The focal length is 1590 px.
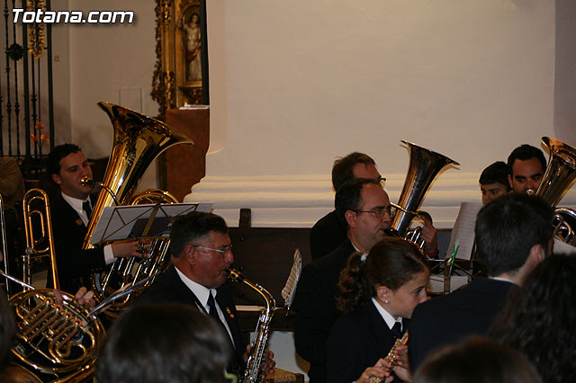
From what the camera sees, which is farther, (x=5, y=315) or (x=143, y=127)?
(x=143, y=127)

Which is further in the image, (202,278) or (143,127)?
(143,127)

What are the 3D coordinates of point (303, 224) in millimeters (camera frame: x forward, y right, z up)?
(10875, 108, -225)

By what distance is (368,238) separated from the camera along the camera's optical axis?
7.44 m

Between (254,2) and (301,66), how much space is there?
1.98 ft

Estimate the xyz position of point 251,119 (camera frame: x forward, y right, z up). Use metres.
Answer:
(11.30, -0.26, 0.52)

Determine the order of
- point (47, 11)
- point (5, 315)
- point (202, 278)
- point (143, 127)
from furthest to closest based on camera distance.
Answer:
point (47, 11) > point (143, 127) > point (202, 278) > point (5, 315)

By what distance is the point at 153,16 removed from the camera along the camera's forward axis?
25.2m

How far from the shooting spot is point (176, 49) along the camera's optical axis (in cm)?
2477

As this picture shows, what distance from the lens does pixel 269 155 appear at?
11.3m

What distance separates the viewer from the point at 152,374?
274 cm

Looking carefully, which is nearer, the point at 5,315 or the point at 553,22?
the point at 5,315

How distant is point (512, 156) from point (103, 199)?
8.17ft

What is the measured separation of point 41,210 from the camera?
970 centimetres

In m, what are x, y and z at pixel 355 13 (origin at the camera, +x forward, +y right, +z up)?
(11.09, 0.47, 1.24)

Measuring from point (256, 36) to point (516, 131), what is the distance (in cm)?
195

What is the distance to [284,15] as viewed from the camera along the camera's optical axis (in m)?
11.2

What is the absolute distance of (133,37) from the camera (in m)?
25.2

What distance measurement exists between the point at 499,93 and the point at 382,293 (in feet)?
16.9

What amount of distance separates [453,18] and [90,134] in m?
15.4

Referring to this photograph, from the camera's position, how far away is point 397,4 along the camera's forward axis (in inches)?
436

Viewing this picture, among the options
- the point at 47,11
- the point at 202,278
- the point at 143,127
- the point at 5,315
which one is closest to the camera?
the point at 5,315

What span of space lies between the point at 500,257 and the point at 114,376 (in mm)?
2309
